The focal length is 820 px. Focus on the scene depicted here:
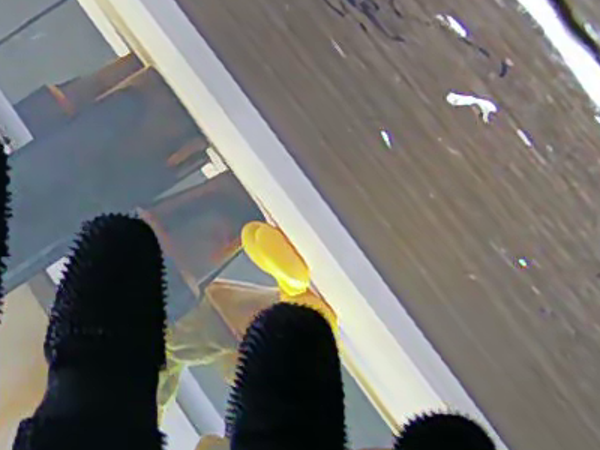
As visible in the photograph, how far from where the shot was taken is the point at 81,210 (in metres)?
0.549

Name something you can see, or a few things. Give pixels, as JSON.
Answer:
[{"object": "lace", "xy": [578, 57]}]

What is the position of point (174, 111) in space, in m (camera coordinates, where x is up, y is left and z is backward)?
(0.078, 0.086, -0.566)

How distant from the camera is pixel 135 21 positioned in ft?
1.860

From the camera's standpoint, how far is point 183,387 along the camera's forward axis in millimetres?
532

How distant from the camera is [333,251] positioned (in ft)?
1.757

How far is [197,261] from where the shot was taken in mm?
548

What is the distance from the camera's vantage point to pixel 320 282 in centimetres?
54.9

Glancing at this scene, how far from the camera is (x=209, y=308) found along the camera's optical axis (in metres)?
0.546

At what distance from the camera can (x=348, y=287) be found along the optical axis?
1.764 ft
